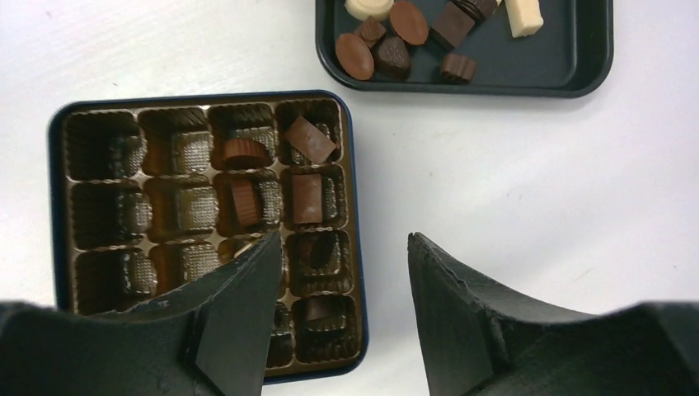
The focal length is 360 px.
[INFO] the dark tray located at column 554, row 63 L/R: right
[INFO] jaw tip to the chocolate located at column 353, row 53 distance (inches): 6.9
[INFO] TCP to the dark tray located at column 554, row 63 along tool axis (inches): 7.9
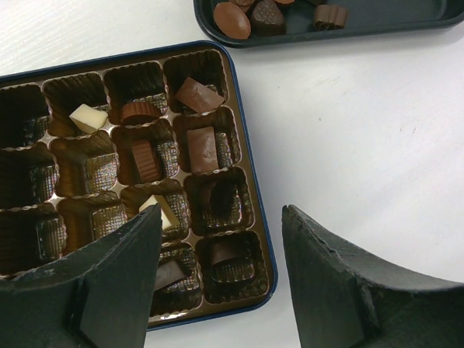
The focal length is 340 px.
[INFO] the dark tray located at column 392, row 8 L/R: right
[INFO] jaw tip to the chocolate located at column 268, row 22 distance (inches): 7.8
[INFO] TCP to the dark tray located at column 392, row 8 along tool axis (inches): 8.7
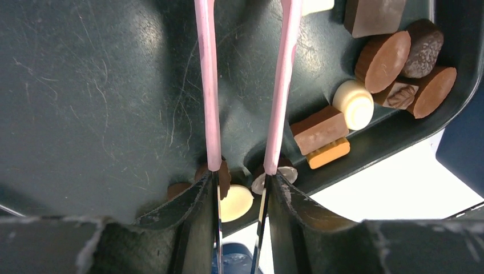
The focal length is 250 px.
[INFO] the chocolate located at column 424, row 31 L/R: right
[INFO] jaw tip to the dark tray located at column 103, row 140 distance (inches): 3.6
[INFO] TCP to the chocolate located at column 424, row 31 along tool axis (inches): 2.3
